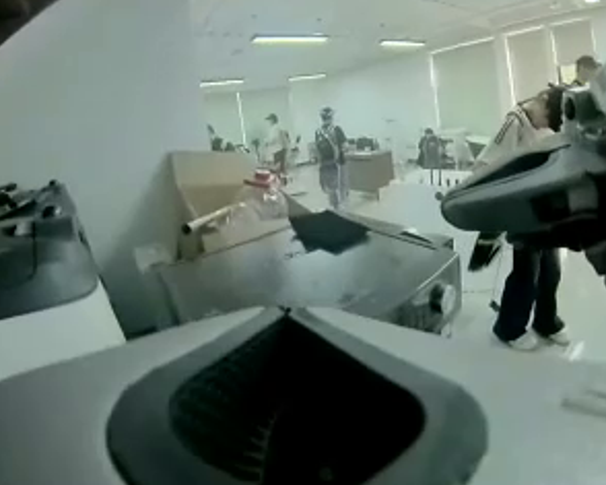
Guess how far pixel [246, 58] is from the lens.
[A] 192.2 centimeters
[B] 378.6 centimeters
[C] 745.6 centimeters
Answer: B
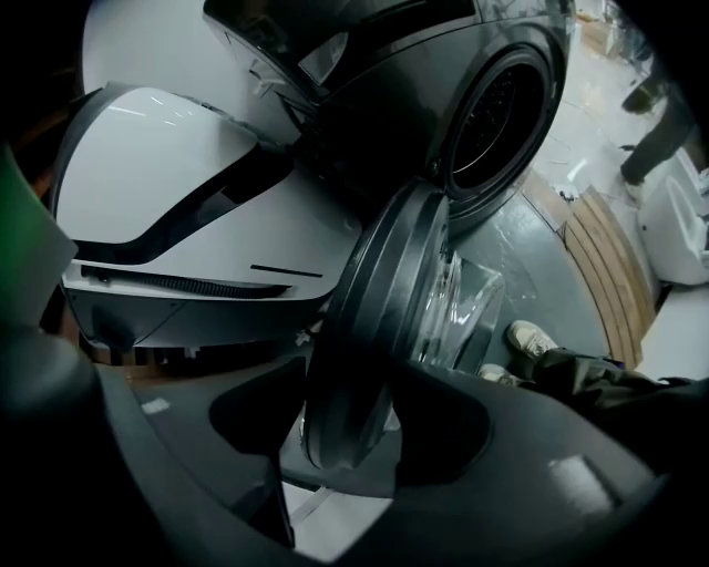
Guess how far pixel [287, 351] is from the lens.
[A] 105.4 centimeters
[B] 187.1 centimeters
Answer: A
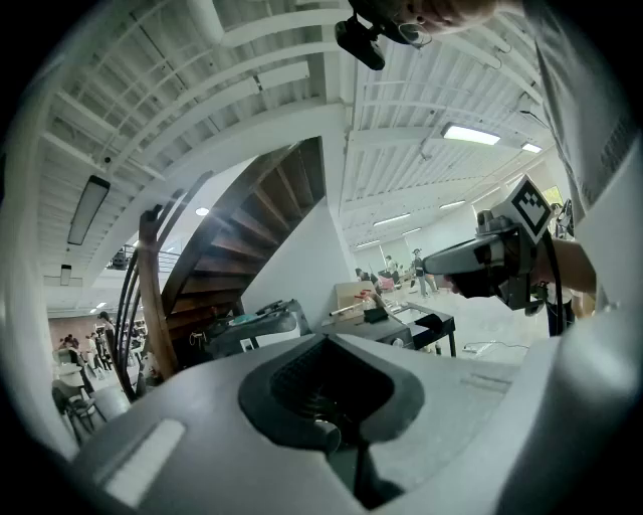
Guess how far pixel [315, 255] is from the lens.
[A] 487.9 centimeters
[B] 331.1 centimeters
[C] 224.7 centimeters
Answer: C
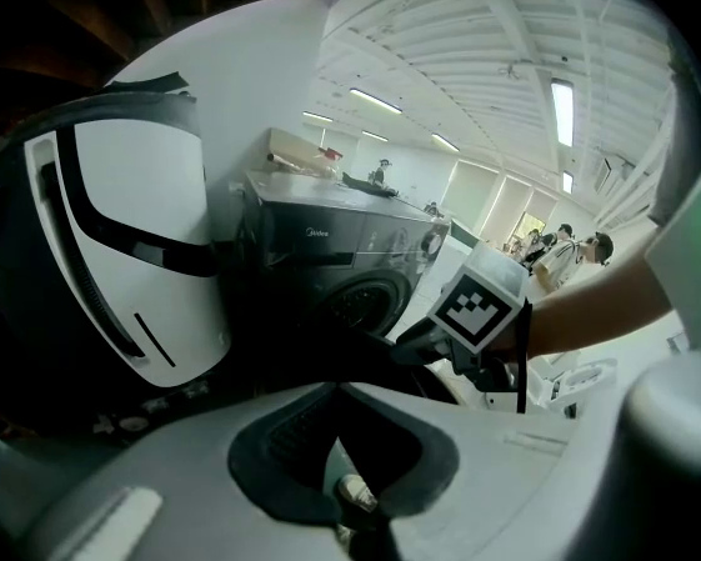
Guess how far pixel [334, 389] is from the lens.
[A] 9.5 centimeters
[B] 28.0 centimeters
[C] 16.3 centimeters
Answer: A
